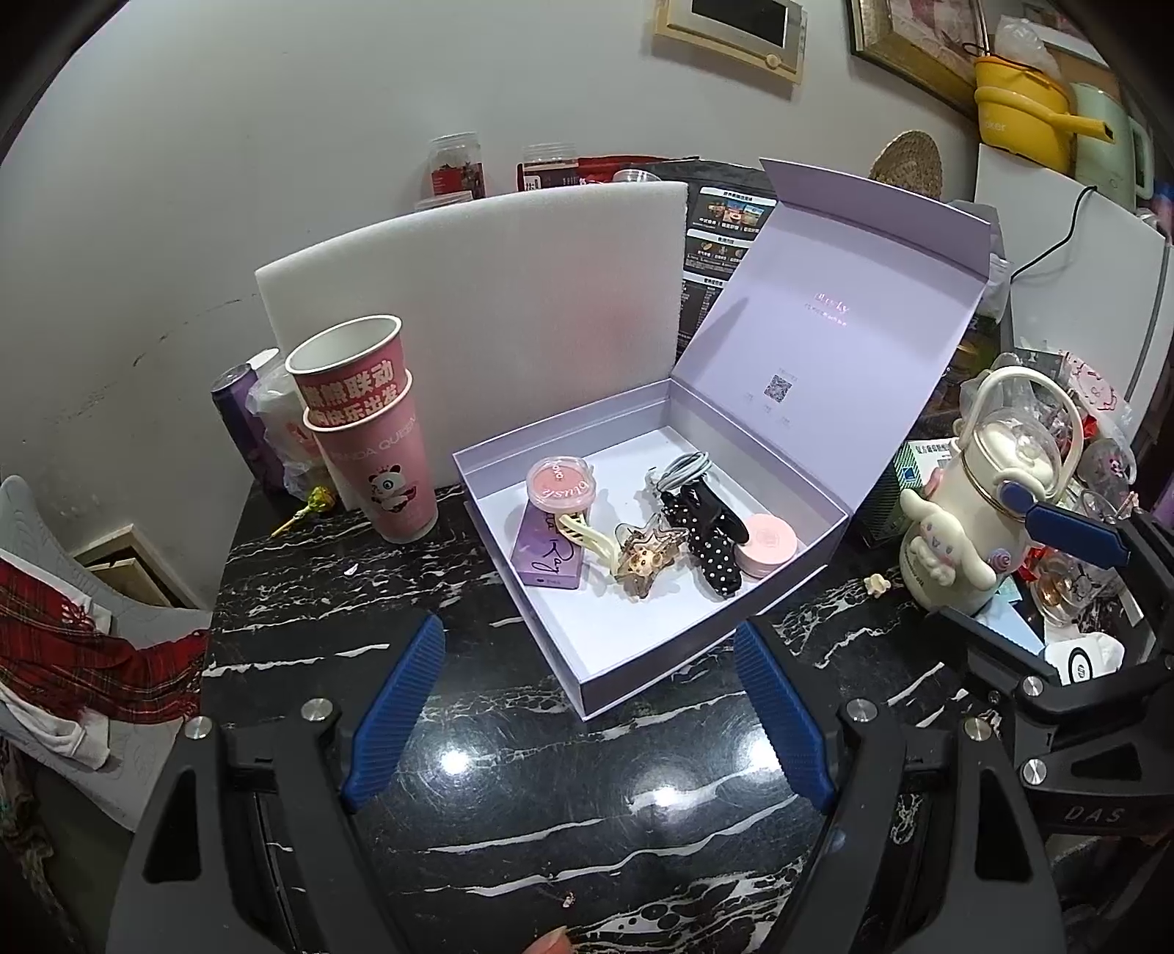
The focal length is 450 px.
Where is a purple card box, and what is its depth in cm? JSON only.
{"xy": [550, 551], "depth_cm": 32.9}
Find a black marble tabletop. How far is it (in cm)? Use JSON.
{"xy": [309, 587], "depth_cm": 33.4}
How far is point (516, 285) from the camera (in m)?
0.32
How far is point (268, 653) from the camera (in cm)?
28.5
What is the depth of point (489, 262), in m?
0.30
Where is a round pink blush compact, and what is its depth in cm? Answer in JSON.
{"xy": [563, 481], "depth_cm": 33.2}
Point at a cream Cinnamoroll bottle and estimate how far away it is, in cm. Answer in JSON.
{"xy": [969, 500], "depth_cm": 21.7}
